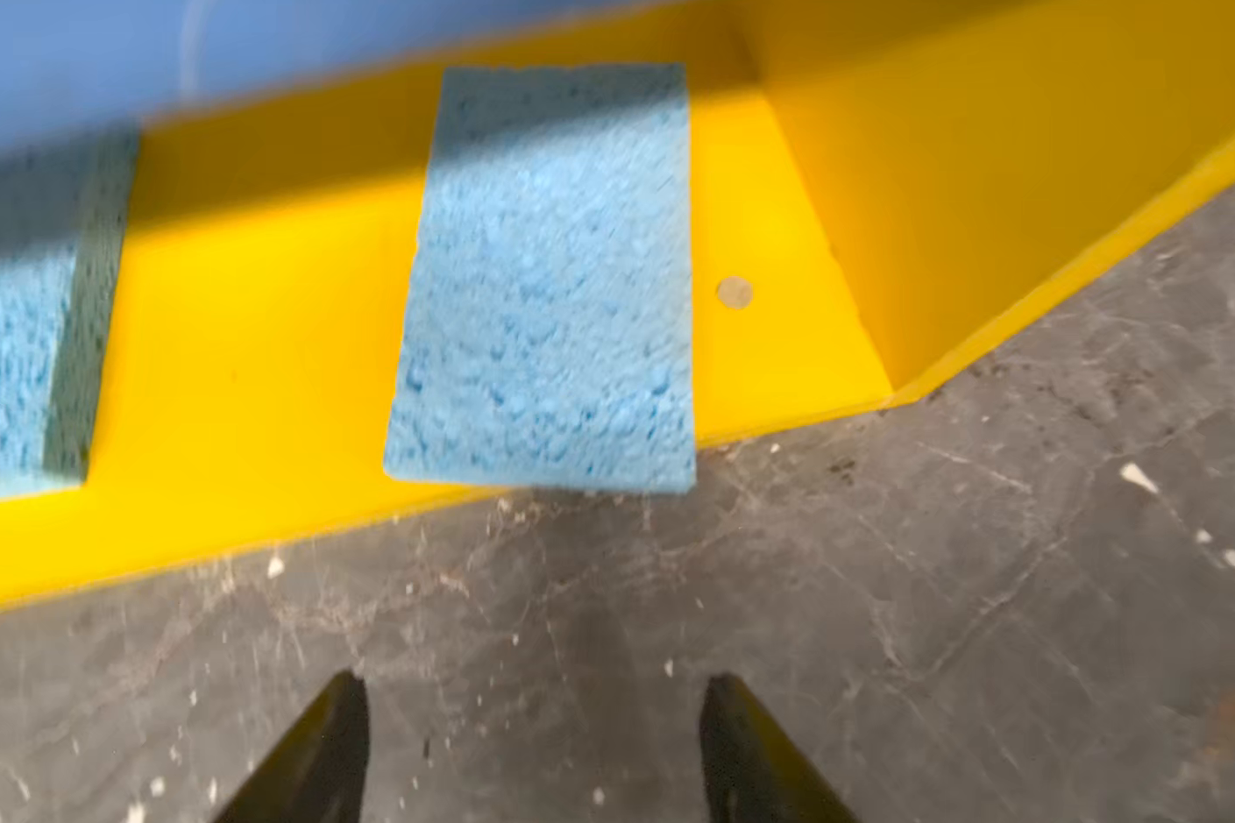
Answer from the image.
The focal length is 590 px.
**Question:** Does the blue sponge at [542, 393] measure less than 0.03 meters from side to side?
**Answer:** Nope

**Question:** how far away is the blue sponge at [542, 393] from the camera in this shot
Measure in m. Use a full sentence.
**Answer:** From where the picture was taken, the blue sponge at [542, 393] is about 0.146 meters away.

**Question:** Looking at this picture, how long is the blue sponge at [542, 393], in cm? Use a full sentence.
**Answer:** In the real world, the longest dimension of the blue sponge at [542, 393] is about 11.9 centimeters.

